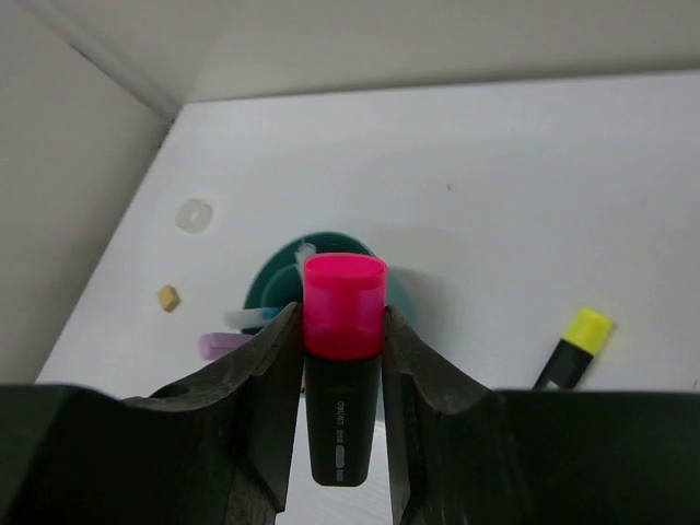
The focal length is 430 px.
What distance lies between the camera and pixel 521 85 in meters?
0.486

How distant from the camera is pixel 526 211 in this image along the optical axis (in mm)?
423

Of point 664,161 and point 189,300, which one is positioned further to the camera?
point 189,300

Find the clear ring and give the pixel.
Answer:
[194, 214]

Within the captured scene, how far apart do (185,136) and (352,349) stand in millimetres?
750

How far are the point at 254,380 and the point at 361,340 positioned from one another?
0.051 m

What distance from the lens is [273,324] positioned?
0.124 metres

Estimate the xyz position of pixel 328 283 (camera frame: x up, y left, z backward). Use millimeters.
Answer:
(-7, 9, -125)

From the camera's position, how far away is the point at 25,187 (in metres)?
0.671

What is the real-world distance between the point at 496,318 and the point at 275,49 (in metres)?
0.466

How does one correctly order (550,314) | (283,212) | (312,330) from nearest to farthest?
(312,330) < (550,314) < (283,212)

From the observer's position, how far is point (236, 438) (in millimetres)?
61

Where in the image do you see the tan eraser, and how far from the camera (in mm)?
(167,299), 591 mm

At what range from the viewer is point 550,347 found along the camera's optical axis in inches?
14.33

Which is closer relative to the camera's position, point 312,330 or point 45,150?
point 312,330

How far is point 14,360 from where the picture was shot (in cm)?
69.0

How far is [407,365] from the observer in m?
0.092

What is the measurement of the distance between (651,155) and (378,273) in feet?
1.262

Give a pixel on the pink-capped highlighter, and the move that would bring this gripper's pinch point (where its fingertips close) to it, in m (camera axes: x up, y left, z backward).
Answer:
(341, 439), offset (-0.046, 0.001, -0.005)

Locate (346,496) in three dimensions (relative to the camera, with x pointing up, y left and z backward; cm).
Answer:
(-21.5, 1.2, -38.7)
